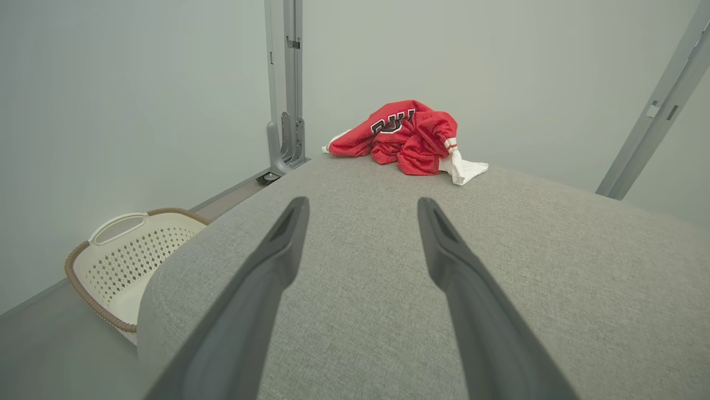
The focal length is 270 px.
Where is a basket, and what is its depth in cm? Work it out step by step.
Pixel: (138, 250)
Endpoints: (94, 311), (157, 209)
Apparent span = √((157 - 94)² + (311 - 209)²) = 120 px
Physical span ≈ 24.2 cm
Distance from the camera = focal length · physical span / apparent span = 270 · 24.2 / 120 = 54.5 cm
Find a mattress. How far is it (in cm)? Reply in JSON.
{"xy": [555, 250], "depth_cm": 29.5}
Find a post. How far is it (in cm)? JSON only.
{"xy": [292, 111], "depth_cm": 99.8}
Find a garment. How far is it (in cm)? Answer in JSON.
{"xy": [405, 136], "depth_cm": 44.6}
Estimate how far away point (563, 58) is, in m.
0.625
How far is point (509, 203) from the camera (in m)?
0.370
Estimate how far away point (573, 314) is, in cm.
23.1
